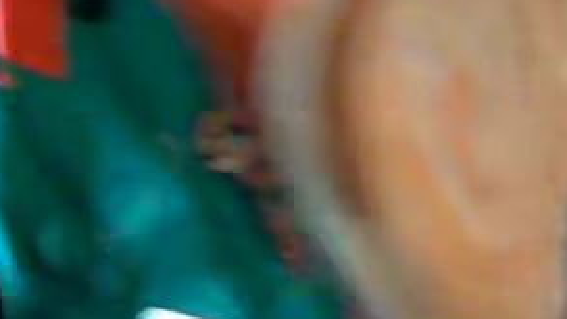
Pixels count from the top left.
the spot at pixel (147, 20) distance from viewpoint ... 8.4 cm.
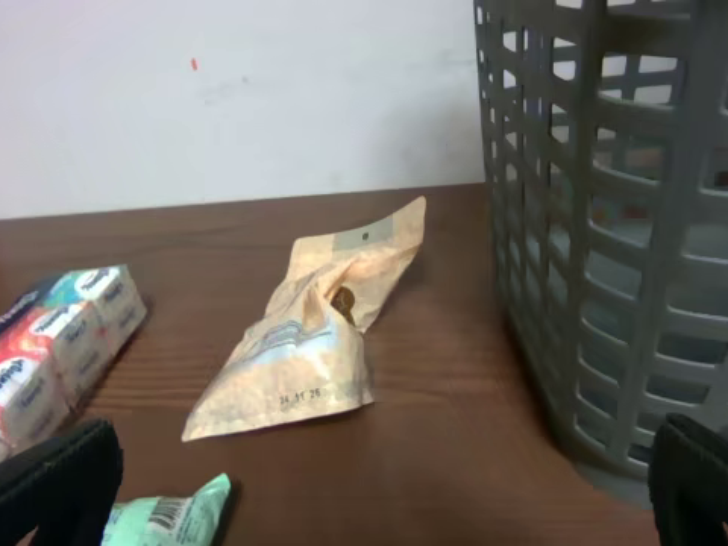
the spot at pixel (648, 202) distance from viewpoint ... 15.7 cm.
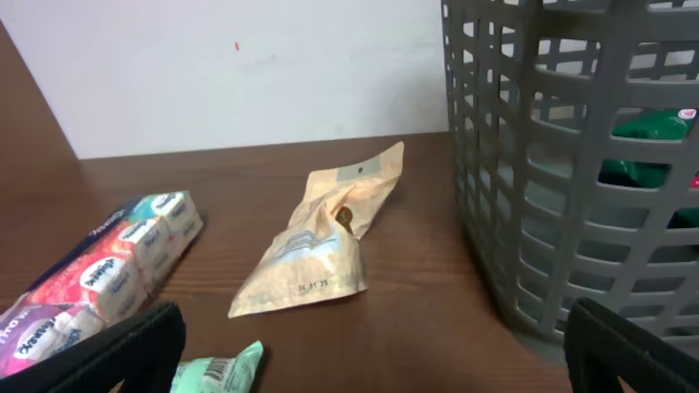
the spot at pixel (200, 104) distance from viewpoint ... 61.1 cm.
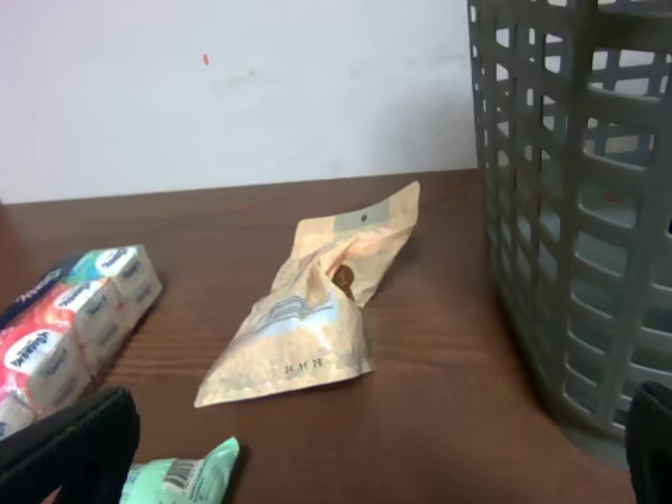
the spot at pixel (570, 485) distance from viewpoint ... 24.1 cm.
